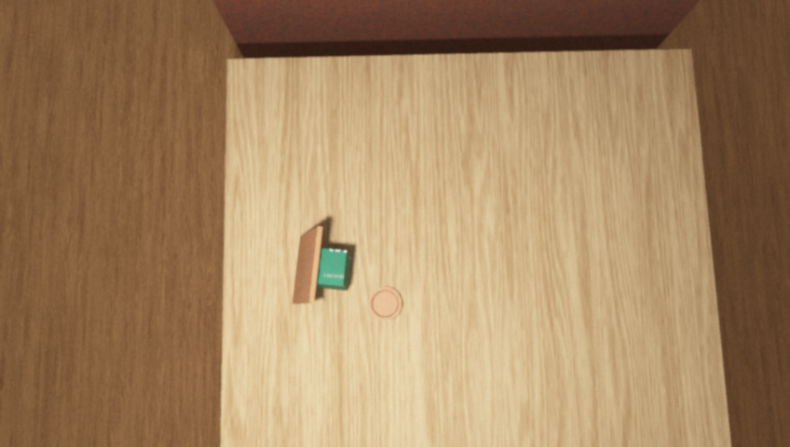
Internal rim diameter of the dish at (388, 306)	5 cm
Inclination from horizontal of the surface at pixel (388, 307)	0°
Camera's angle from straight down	10°
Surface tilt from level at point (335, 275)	0°
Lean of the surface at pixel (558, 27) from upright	0°
